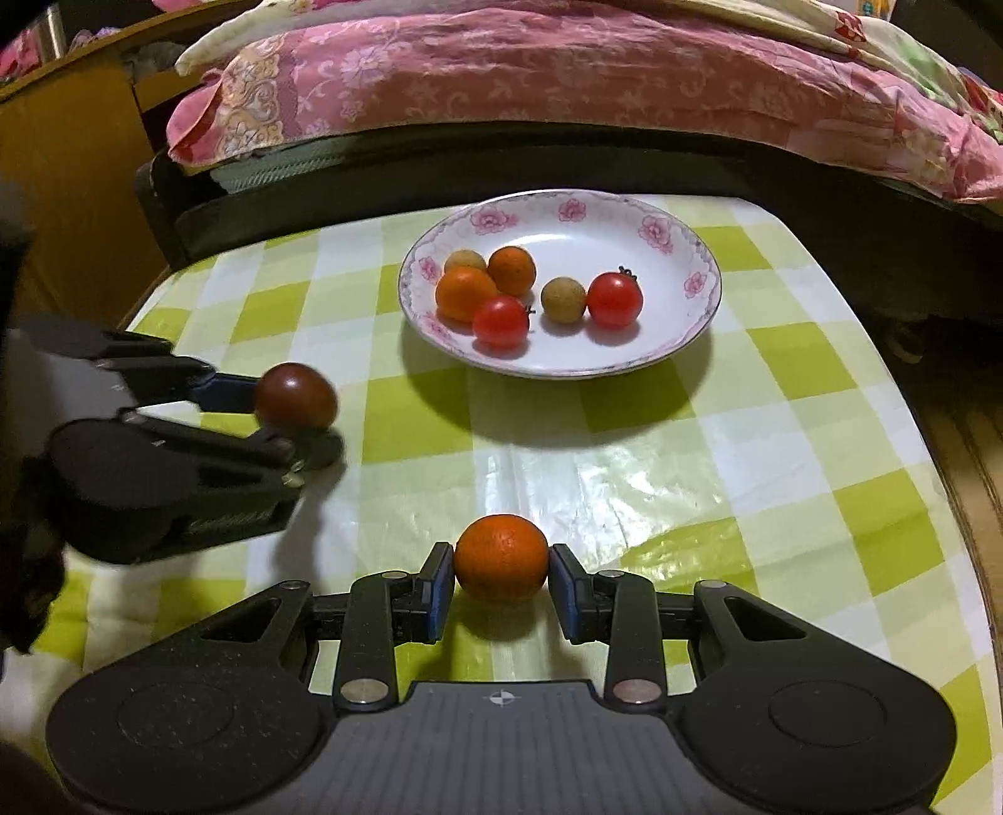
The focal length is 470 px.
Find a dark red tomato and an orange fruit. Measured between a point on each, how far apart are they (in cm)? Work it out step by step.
Dark red tomato: at (503, 318), depth ≈ 22.3 cm
Orange fruit: at (503, 555), depth ≈ 13.1 cm
Difference across the image ≈ 9.4 cm
Depth difference = 22.3 − 13.1 = 9.2 cm
Distance = √(difference across the image² + depth difference²) = √(9.4² + 9.2²) = 13.2 cm
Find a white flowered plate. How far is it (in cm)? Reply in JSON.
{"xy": [576, 233], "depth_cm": 29.3}
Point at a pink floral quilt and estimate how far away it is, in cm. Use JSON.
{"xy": [565, 61], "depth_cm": 25.5}
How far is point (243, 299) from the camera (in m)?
0.303
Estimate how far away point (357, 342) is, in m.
0.265
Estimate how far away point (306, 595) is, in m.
0.083
